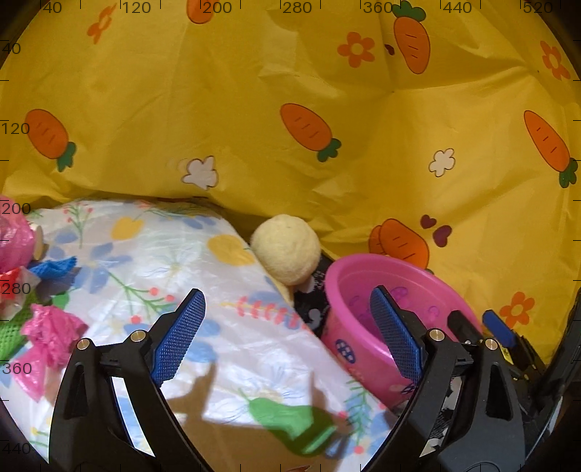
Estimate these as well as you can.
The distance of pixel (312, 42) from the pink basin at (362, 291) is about 502 millimeters.
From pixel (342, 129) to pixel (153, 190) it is 425 millimeters.
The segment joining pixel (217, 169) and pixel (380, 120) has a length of 403 millimeters.
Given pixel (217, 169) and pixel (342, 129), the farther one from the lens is pixel (342, 129).
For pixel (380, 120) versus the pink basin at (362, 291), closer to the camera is the pink basin at (362, 291).
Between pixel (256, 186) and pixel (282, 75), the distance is 242 millimeters.
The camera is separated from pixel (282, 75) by 370 millimeters.
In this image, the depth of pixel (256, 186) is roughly 446 millimeters.
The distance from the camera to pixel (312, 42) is 332 millimeters.
